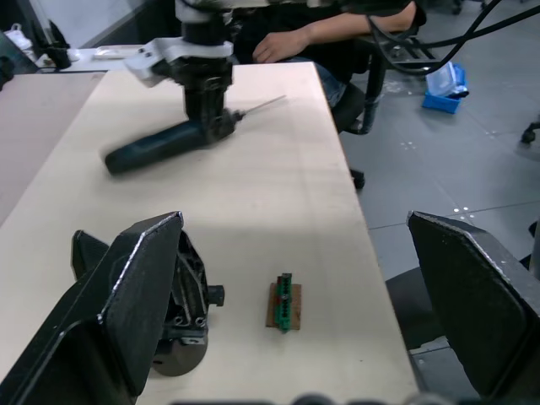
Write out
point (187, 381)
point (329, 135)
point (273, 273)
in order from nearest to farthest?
point (187, 381), point (273, 273), point (329, 135)

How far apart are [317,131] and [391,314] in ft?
0.874

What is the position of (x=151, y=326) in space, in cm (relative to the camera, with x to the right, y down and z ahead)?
(-2.7, 2.9, 7.5)

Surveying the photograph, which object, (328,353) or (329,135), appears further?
(329,135)

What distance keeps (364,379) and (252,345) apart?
85 mm

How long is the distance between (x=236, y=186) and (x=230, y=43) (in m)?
0.169

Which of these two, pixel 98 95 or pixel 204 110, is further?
pixel 98 95

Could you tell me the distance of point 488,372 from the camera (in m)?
0.067

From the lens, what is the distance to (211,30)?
1.192 feet

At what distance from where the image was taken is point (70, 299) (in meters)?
0.061

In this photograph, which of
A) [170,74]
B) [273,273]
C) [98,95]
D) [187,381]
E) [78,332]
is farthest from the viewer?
[98,95]

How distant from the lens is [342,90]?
992 millimetres

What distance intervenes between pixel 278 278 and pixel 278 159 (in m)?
0.175

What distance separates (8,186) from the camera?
0.403 meters

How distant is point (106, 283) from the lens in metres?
0.063

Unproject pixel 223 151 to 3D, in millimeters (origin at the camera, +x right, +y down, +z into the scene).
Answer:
(-62, -64, 429)

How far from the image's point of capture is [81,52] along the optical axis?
3.312 ft

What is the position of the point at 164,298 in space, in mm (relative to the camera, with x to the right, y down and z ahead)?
(-28, 25, 86)

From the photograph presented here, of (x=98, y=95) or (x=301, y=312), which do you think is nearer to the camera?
(x=301, y=312)

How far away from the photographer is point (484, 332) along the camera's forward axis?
68 millimetres

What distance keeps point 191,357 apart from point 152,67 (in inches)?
11.39

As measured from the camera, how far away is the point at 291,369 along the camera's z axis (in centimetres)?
24.2

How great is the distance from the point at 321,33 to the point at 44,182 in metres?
0.740
